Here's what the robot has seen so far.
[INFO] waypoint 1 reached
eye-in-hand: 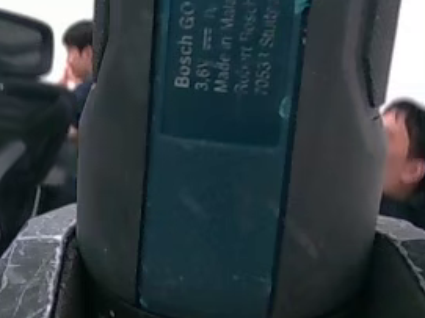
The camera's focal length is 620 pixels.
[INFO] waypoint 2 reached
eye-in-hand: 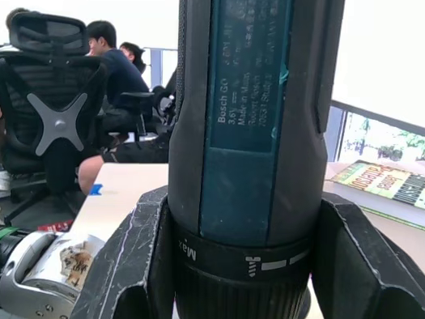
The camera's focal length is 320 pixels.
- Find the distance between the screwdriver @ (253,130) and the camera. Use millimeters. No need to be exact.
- 63 millimetres
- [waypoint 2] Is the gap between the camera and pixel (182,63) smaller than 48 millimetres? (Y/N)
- N
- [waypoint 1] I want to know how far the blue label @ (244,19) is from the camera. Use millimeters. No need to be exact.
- 62 millimetres
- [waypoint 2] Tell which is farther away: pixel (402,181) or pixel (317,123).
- Pixel (402,181)
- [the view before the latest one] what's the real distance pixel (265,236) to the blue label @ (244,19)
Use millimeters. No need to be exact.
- 23 millimetres
